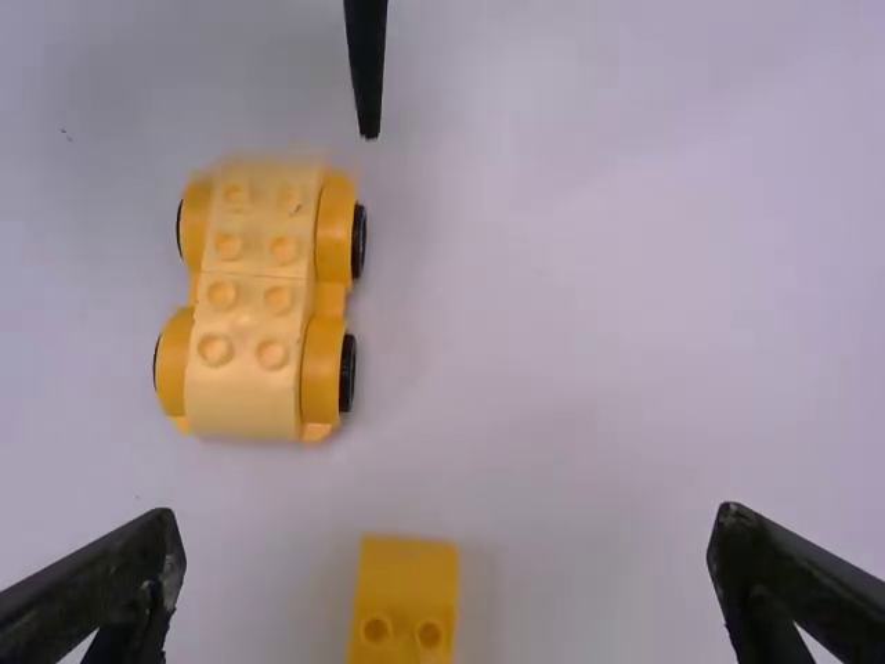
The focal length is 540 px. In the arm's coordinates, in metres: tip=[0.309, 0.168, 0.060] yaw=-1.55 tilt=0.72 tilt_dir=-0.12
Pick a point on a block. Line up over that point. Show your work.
Block: at (403, 595)
Spot straight below the gripper: (415, 510)
Gap right in the image ~ -0.004 m
Gap up in the image ~ -0.024 m
Image right, in the arm's axes = (cos(yaw), sin(yaw)) = (cos(-1.55), sin(-1.55)) = (0.021, -1.000)
Image up, in the arm's axes = (-sin(yaw), cos(yaw)) = (1.000, 0.021)
Move = gap right * image right + gap up * image up = -0.004 * (0.021, -1.000) + (-0.024) * (1.000, 0.021) = (-0.024, 0.003) m
Goal = tip + move = (0.309, 0.168) + (-0.024, 0.003) = (0.285, 0.171) m
Length of the move = sqrt((-0.024)**2 + 0.003**2) = 0.024 m
Lined up before the move (within 0.02 m)? 0.024 >= 0.02, so no
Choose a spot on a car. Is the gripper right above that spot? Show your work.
Car: at (250, 296)
Spot straight below the gripper: (415, 510)
Gap right in the image ~ -0.052 m
Gap up in the image ~ 0.063 m
Image right, in the arm's axes = (cos(yaw), sin(yaw)) = (cos(-1.55), sin(-1.55)) = (0.021, -1.000)
Image up, in the arm's axes = (-sin(yaw), cos(yaw)) = (1.000, 0.021)
Move = gap right * image right + gap up * image up = -0.052 * (0.021, -1.000) + 0.063 * (1.000, 0.021) = (0.062, 0.053) m
Goal = tip + move = (0.309, 0.168) + (0.062, 0.053) = (0.371, 0.221) m
Length of the move = sqrt(0.062**2 + 0.053**2) = 0.082 m
Lined up (within 0.02 m)? 0.082 >= 0.02, so no
